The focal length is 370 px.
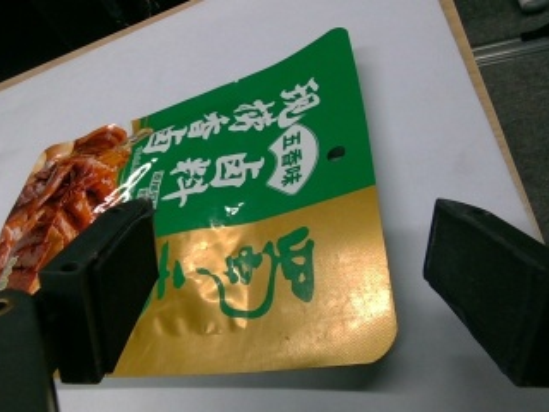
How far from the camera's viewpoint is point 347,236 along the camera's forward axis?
128 mm

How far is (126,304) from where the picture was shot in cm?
7.8

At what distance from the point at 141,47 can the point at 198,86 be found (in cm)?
12.1

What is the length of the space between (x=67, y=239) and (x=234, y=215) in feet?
0.310

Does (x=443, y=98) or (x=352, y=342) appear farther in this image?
(x=443, y=98)

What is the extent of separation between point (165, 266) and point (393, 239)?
0.092 metres

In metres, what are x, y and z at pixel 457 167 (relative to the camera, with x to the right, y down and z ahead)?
(0.068, -0.015, 0.142)

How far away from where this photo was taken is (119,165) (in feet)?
0.672

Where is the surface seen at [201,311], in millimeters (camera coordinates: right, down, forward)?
(-27, 39, 138)

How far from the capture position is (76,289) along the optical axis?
6.4 centimetres

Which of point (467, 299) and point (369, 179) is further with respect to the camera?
point (369, 179)

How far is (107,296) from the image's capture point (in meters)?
0.070

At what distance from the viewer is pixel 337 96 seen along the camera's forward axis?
17.0 cm

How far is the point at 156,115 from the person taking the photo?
23.4 cm

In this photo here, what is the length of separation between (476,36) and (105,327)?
1338mm

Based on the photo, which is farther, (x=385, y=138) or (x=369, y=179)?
(x=385, y=138)

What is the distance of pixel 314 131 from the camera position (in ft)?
0.540

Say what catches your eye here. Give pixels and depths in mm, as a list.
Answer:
- pouch (256, 172): 168 mm
